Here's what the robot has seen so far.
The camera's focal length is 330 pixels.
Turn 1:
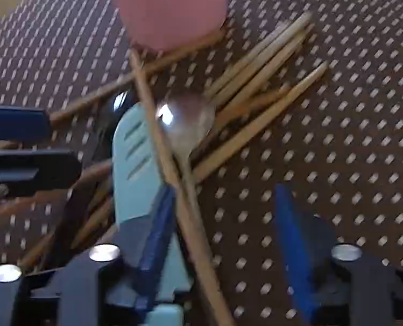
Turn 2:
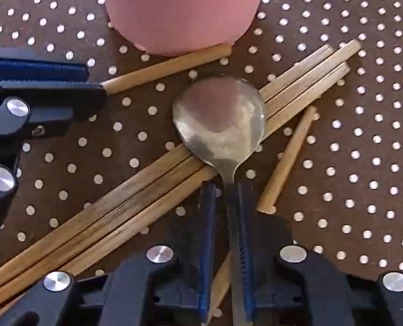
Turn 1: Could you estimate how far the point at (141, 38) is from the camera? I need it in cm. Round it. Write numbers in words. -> Twenty-two centimetres.
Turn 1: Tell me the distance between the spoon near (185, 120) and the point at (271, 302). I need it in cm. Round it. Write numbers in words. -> Ten centimetres.
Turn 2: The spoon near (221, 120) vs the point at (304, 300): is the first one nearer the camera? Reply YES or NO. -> NO.
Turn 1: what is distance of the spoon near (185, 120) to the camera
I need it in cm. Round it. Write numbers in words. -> Eighteen centimetres.
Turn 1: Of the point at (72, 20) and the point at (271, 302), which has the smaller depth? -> The point at (271, 302).
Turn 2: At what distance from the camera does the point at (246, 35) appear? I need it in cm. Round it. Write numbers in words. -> Fifteen centimetres.
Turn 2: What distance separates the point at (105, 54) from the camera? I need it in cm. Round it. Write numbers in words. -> Fourteen centimetres.
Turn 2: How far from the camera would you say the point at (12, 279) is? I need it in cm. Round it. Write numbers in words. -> Eleven centimetres.
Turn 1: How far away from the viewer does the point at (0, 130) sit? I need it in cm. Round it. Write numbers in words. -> Fifteen centimetres.
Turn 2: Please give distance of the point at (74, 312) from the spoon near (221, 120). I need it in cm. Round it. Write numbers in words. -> Nine centimetres.
